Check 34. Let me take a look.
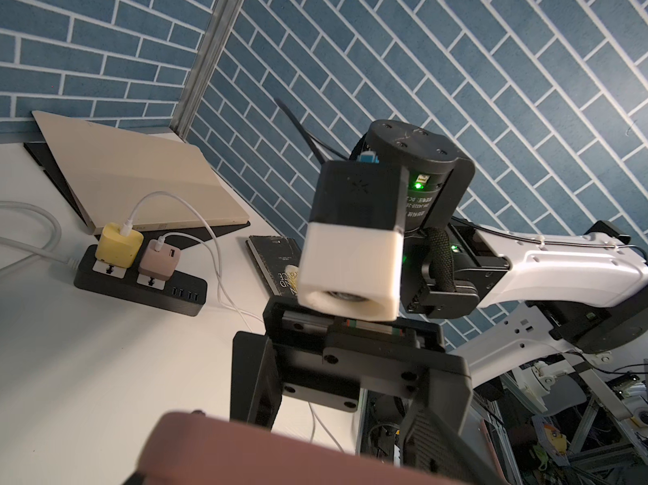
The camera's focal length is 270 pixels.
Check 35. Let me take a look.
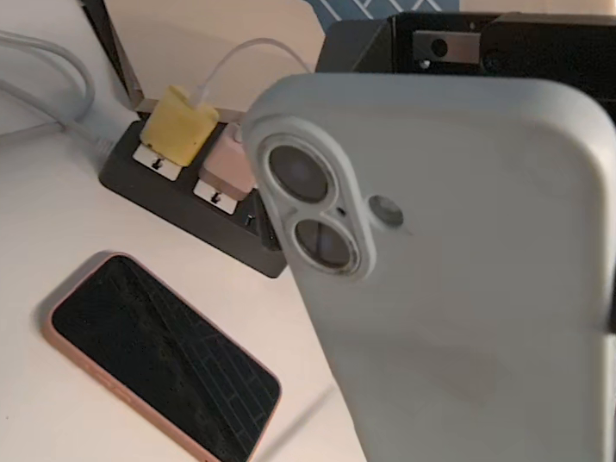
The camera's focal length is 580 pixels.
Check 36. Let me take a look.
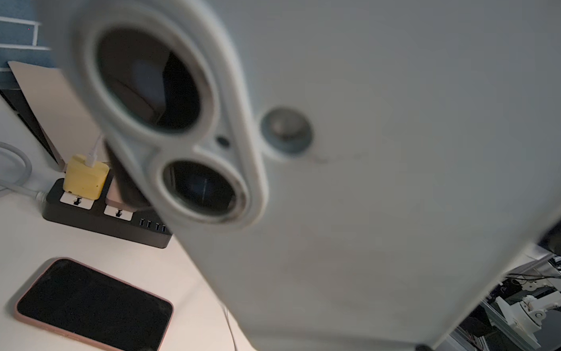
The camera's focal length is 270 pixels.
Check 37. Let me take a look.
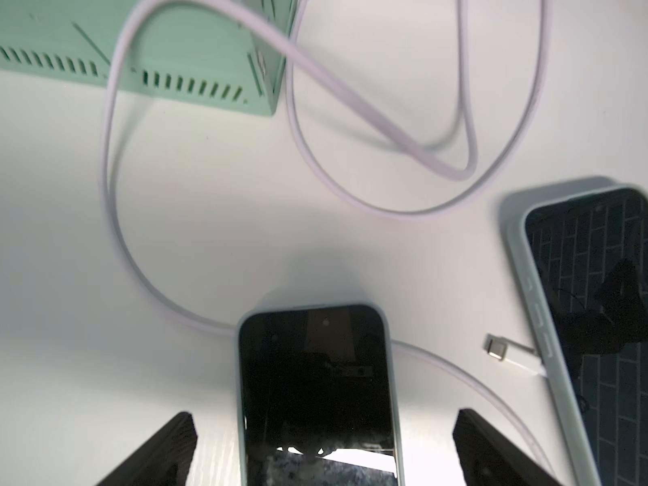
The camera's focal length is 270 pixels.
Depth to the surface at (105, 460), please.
126 millimeters

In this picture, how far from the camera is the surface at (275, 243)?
145 millimeters

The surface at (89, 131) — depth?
156 millimeters

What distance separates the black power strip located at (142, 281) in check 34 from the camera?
349 millimeters

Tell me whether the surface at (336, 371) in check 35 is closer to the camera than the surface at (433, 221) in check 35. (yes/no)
no

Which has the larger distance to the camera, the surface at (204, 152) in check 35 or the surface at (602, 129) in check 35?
the surface at (204, 152) in check 35

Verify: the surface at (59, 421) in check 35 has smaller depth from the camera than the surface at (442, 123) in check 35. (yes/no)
no

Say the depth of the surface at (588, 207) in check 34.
597 millimeters

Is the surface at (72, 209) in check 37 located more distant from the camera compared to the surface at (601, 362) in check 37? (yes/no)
yes

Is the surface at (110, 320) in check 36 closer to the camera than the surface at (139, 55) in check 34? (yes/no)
yes

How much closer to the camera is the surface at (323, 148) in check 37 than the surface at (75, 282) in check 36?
150 millimeters

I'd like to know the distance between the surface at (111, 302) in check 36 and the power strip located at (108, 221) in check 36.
101 millimeters

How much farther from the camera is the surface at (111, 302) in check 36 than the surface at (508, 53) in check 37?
149 millimeters

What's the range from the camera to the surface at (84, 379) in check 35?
376 millimeters

